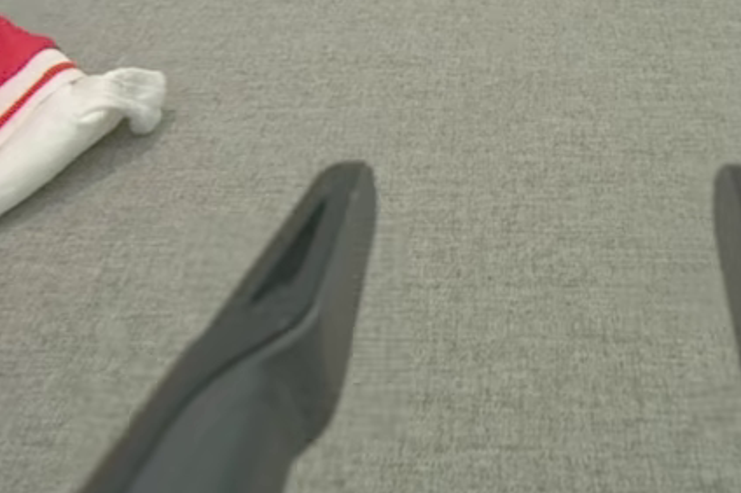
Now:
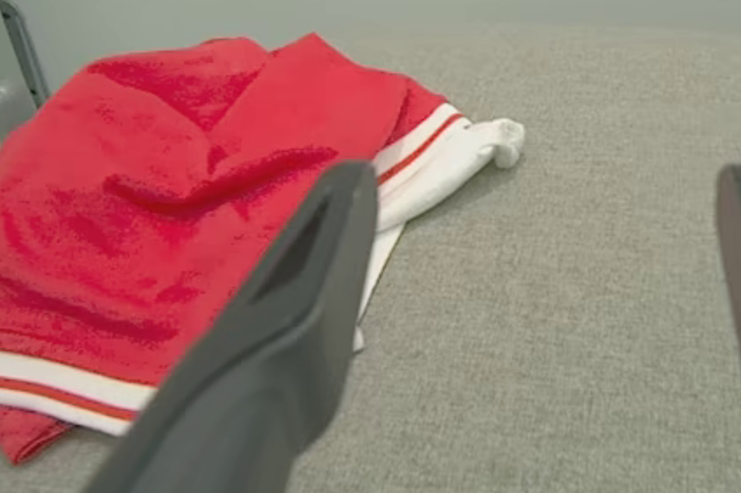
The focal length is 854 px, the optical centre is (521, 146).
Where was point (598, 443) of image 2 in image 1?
out of view
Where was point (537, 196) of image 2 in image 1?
[177, 174]
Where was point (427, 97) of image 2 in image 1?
[22, 42]
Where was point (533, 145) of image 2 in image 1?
[189, 98]
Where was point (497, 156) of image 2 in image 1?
[123, 120]
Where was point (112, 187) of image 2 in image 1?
out of view
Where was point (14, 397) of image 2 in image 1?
out of view
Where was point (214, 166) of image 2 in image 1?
out of view
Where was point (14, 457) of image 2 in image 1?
out of view
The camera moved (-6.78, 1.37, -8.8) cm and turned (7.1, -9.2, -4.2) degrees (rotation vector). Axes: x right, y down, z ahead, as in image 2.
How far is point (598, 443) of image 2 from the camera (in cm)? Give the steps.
Match in image 1: out of view, so can't triangulate
Depth by eye ≈ 24.7 cm
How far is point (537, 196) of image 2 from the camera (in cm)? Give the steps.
Match in image 1: (177, 174)
Lens distortion: small
Without the rotation = (177, 174) rotated by (-7.1, 9.2, 4.2) degrees = (321, 257)
Parallax in x = 321 - 537 = -216 px
Pixels from centre = 321 - 521 = -200 px
Depth = (focal length × move right - pixels from centre × move ahead) / parallax = (854 × (-6.78) - (-200) × (-8.8)) / (-216) = (-5790.12 - 1760) / (-216) = -7550.12 / (-216) = 35.0 cm
